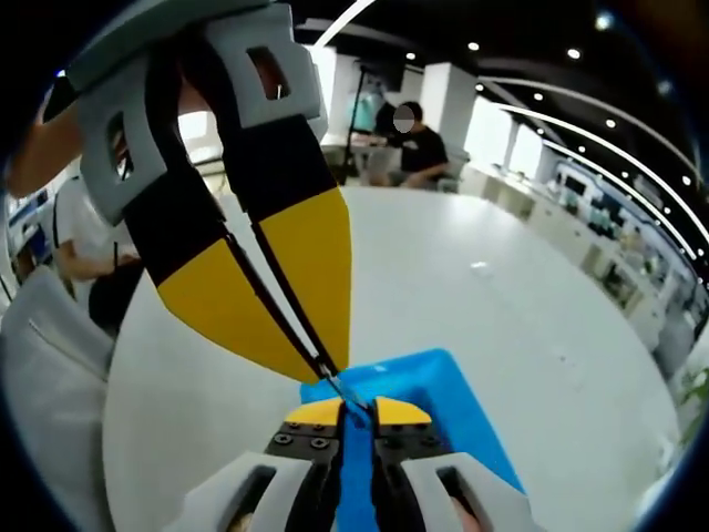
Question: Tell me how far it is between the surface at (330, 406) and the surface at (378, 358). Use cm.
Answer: Roughly 15.6 cm

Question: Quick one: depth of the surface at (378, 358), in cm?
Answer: Roughly 24.3 cm

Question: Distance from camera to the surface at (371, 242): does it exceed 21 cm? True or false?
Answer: True

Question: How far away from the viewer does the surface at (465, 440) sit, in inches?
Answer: Roughly 5.9 in

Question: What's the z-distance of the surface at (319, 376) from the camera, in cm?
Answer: Roughly 7.0 cm

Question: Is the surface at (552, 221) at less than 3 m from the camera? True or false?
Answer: True

